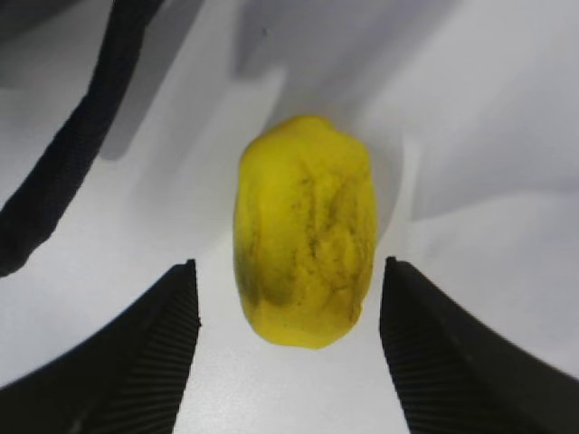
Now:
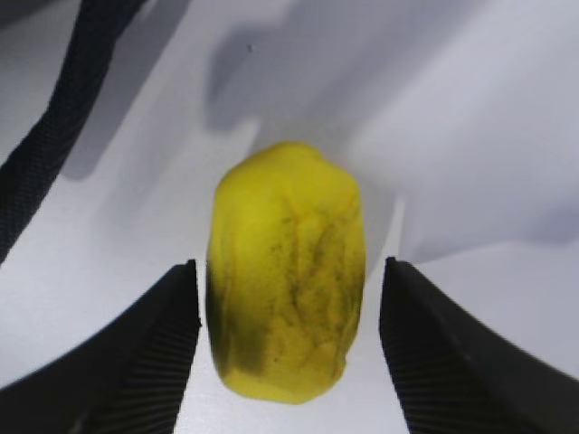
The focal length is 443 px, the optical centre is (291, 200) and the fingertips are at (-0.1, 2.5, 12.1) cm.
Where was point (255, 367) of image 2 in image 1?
[281, 312]
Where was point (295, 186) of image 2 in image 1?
[311, 152]
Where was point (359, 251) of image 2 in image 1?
[370, 209]
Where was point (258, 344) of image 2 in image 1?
[282, 290]
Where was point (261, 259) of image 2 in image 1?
[282, 215]
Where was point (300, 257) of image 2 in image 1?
[317, 213]
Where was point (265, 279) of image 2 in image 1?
[287, 233]
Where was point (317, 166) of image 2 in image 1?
[329, 135]
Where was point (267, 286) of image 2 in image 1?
[289, 239]
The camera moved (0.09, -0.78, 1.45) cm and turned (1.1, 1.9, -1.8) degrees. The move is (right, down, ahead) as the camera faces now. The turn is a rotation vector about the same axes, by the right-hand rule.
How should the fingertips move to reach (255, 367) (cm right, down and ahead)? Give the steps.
Match in image 1: (281, 312)
Lens distortion: small
Corrected for the turn = (281, 312) rotated by (-1.1, -1.9, 1.8) degrees = (263, 321)
Shift in y = 321 - 367 = -46 px
Pixels from centre = 321 - 200 = 121 px
Depth = (focal length * move down - pixels from centre * move ahead) / shift = (443 * (-0.78) - 121 * 1.45) / (-46) = (-345.54 - 175.45) / (-46) = -520.99 / (-46) = 11.3 cm
Right of the camera = (x - centre x) * depth / focal length = (255 - 291) * 11.3 / 443 = -0.9 cm
Down from the camera = (y - centre y) * depth / focal length = (367 - 200) * 11.3 / 443 = 4.3 cm
Offset = (right, down, depth) - fingertips = (-0.9, 4.3, 11.3) - (-0.1, 2.5, 12.1) = (-0.8, 1.8, -0.8) cm
Between the fingers? maybe
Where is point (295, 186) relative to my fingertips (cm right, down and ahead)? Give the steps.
Match in image 1: (311, 152)
Lens distortion: small
Corrected for the turn = (311, 152) rotated by (-1.1, -1.9, 1.8) degrees = (298, 161)
Shift in y = 161 - 186 = -25 px
Pixels from centre = 161 - 200 = -39 px
Depth = (focal length * move down - pixels from centre * move ahead) / shift = (443 * (-0.78) - (-39) * 1.45) / (-25) = (-345.54 - (-56.55)) / (-25) = -288.99 / (-25) = 11.6 cm
Right of the camera = (x - centre x) * depth / focal length = (295 - 291) * 11.6 / 443 = 0.1 cm
Down from the camera = (y - centre y) * depth / focal length = (186 - 200) * 11.6 / 443 = -0.4 cm
Offset = (right, down, depth) - fingertips = (0.1, -0.4, 11.6) - (-0.1, 2.5, 12.1) = (0.2, -2.9, -0.5) cm
Between the fingers? no
